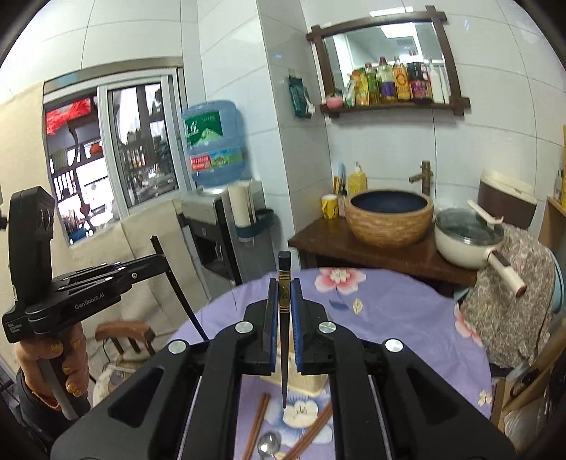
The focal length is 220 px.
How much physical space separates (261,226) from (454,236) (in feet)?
2.44

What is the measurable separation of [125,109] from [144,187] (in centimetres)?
45.2

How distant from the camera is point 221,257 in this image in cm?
101.1

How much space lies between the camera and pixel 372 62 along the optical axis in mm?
779

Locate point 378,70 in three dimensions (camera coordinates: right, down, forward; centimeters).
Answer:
(44.5, -73.2, 73.8)

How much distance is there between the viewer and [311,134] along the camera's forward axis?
1.01 m

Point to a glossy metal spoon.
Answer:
(268, 444)

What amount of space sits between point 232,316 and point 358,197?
72.7cm

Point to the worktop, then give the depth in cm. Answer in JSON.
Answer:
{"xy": [407, 311], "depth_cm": 45.1}

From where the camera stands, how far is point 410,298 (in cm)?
48.7

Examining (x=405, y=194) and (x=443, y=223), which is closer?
(x=443, y=223)

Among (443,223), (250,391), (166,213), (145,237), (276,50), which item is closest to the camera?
(250,391)

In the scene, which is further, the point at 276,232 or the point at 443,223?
the point at 276,232

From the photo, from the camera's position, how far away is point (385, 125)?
0.90 m

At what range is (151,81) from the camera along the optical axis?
0.79 metres

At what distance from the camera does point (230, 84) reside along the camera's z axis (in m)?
0.89

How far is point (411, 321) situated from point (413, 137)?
838 mm

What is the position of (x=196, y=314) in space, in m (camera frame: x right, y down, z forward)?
(-0.255, 0.255, 0.572)

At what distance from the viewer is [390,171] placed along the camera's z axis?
0.98 meters
